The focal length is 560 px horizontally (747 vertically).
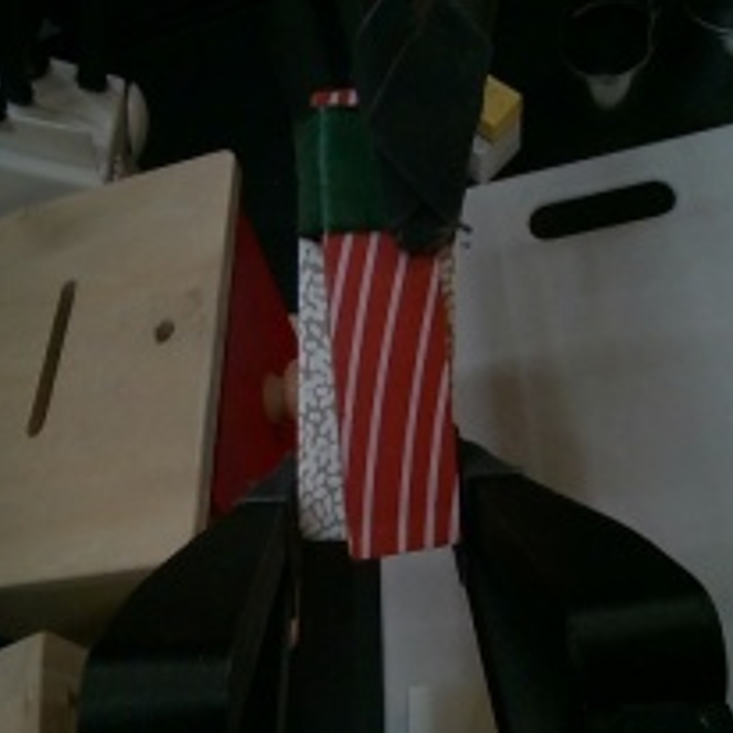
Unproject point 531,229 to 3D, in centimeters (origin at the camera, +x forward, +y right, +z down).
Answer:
(33.5, 9.9, -6.1)

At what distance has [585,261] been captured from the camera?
319mm

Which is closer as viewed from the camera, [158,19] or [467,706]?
[467,706]

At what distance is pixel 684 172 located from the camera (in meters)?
0.33

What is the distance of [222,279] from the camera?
226 millimetres

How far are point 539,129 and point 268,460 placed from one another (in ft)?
0.80

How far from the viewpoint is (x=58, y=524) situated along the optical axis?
194 mm

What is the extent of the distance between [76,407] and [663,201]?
31.5cm

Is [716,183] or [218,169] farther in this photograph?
[716,183]

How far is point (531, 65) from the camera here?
1.270 ft

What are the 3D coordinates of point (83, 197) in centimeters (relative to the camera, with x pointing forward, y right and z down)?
(26.2, -13.3, -6.0)

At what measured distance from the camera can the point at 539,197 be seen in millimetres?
344

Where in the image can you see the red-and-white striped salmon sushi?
[378, 378]

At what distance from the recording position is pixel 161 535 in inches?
7.25

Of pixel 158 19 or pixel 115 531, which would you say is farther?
pixel 158 19

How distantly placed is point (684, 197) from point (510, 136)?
4.08 inches

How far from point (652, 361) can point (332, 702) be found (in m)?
0.20

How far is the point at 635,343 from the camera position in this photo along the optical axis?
0.29 m
